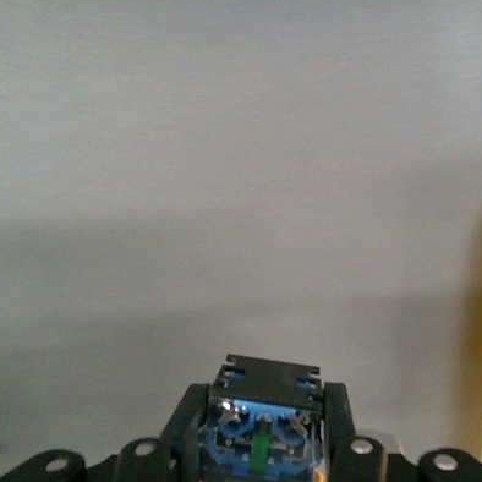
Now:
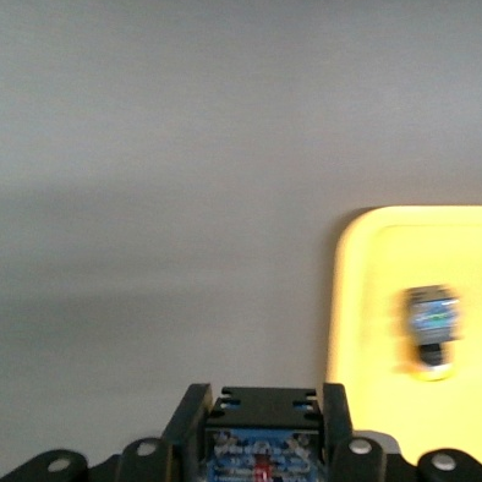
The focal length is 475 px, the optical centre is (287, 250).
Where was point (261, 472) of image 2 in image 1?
moved
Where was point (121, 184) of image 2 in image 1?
[204, 165]
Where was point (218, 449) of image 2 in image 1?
moved
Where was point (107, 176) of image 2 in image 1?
[184, 155]
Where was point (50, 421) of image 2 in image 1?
out of view
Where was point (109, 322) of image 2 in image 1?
[185, 361]
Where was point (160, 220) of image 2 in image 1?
[258, 215]
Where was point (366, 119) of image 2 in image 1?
out of view
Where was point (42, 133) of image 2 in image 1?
[96, 97]
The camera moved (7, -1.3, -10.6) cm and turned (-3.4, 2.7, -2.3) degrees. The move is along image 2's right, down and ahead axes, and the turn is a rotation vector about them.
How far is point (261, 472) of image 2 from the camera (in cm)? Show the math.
Same point in image 1: it moved, so can't triangulate
Estimated depth ≈ 13.8 cm
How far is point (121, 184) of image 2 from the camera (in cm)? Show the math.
Same point in image 1: (204, 165)
Lens distortion: small
Without the rotation = (204, 165) rotated by (3.4, -2.7, 2.3) degrees = (184, 131)
Disparity in x = 184 - 121 = 63 px
Pixels from centre = 184 - 287 = -103 px
Depth = (focal length * move right - pixels from centre * move ahead) / disparity = (475 * 7 - (-103) * (-10.6)) / 63 = (3325 - 1091.8) / 63 = 2233.2 / 63 = 35.4 cm
